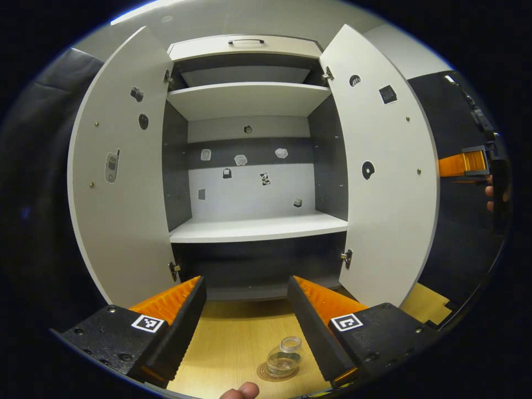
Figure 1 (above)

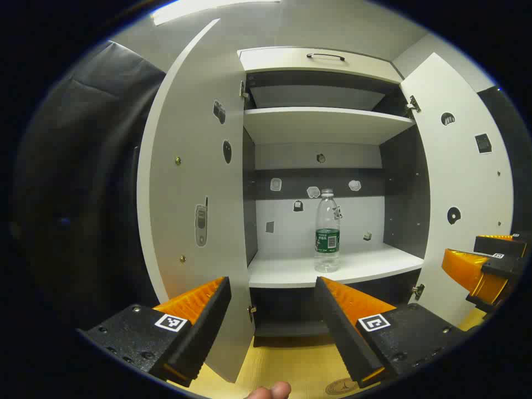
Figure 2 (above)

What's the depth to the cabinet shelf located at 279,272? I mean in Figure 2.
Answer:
About 39 centimeters
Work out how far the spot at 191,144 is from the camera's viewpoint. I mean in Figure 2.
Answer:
About 16 centimeters
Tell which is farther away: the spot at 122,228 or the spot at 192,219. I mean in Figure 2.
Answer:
The spot at 122,228
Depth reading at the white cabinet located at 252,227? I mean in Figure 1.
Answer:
About 45 centimeters
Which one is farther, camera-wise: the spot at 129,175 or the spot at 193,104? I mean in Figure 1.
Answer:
The spot at 193,104
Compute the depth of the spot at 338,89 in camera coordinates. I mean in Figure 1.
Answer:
About 35 centimeters
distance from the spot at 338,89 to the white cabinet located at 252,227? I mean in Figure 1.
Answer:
About 47 centimeters
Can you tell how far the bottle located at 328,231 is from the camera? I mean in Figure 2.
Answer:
About 38 centimeters
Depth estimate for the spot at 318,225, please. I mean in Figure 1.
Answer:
About 43 centimeters
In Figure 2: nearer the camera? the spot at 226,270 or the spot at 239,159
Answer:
The spot at 226,270
